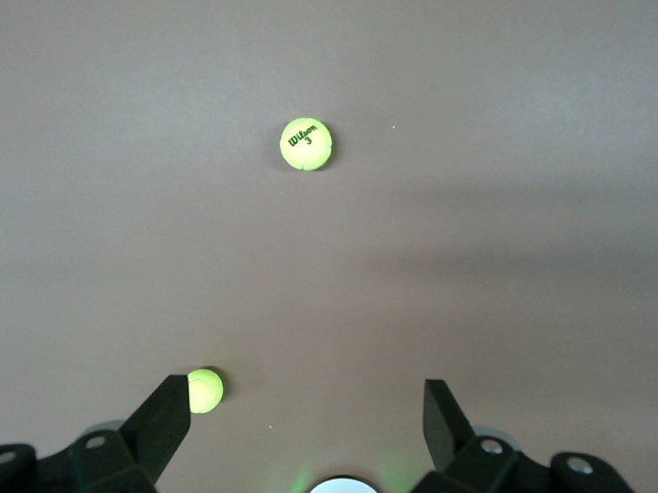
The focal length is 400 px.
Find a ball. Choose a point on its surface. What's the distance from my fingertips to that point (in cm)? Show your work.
Where the fingertips would meet: at (307, 401), depth ~ 16.4 cm
Ball: at (304, 144), depth ~ 50.5 cm
Ahead = object depth - fingertip depth = 50.5 - 16.4 = 34.1 cm
Right of the fingertips ~ -2.4 cm
Down from the fingertips ~ -19.8 cm
Straight-line distance = sqrt(ahead**2 + right**2 + down**2) = sqrt(34.1**2 + (-2.4)**2 + (-19.8)**2) = 39.5 cm
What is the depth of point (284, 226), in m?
0.597
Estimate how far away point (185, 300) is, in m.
0.632
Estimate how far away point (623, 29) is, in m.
0.515
